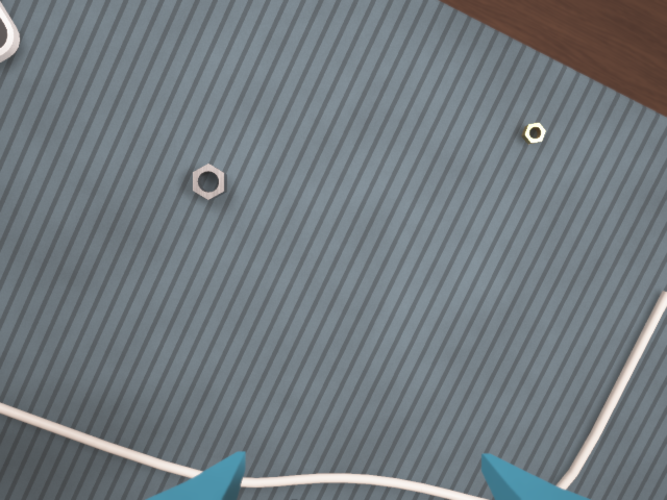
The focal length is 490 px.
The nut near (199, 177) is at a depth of 25.4 centimetres.
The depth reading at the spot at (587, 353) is 27.3 centimetres.
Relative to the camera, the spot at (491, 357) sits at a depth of 27.2 centimetres.
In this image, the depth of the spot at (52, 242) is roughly 26.1 centimetres.
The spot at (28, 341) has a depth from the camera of 26.4 centimetres.
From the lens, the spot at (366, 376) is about 27.1 centimetres away.
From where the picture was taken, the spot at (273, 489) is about 27.4 centimetres away.
